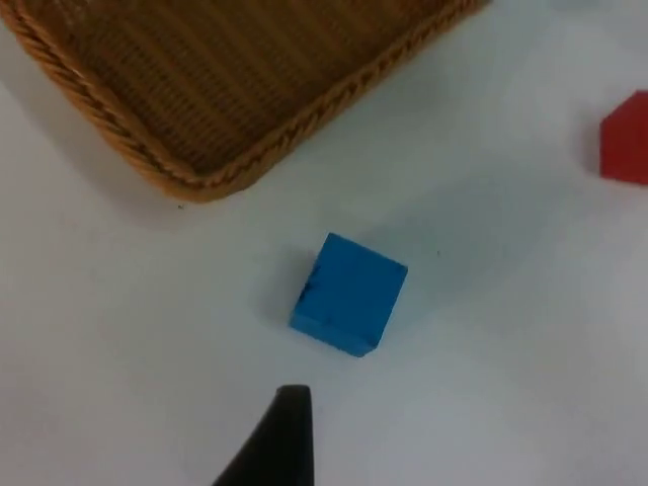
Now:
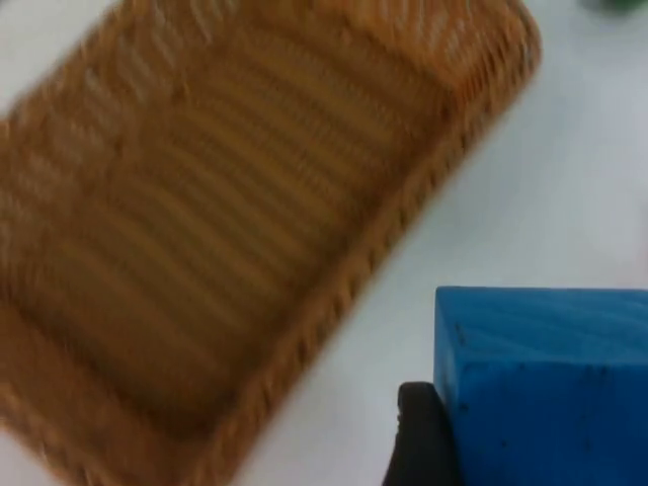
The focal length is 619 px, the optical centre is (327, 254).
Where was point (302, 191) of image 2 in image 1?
[327, 32]
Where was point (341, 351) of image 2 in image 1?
[333, 156]
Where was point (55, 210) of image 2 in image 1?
out of view
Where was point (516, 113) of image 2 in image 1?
[489, 27]
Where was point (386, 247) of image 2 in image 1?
[393, 59]
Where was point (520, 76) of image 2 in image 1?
out of view
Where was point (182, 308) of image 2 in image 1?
[222, 91]
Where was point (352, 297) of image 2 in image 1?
[365, 84]
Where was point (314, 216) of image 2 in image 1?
[333, 51]
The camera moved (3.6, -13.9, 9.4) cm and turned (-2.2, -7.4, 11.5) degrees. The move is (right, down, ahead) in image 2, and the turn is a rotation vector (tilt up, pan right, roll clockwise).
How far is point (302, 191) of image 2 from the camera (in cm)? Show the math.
In image 1: (327, 32)
Lens distortion: small
With the camera's turn undone = (327, 32) rotated by (2.2, 7.4, -11.5) degrees = (360, 1)
Disparity in y = 1 − 191 = -190 px
Pixels from centre = 1 − 254 = -253 px
Depth = (focal length × move down − pixels from centre × move ahead) ÷ disparity = (619 × (-13.9) − (-253) × 9.4) ÷ (-190) = (-8604.1 − (-2378.2)) ÷ (-190) = -6225.9 ÷ (-190) = 32.8 cm
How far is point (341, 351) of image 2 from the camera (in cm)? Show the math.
In image 1: (333, 156)
Lens distortion: small
With the camera's turn undone = (333, 156) rotated by (2.2, 7.4, -11.5) degrees = (391, 123)
Disparity in y = 123 − 351 = -228 px
Pixels from centre = 123 − 254 = -131 px
Depth = (focal length × move down − pixels from centre × move ahead) ÷ disparity = (619 × (-13.9) − (-131) × 9.4) ÷ (-228) = (-8604.1 − (-1231.4)) ÷ (-228) = -7372.7 ÷ (-228) = 32.3 cm
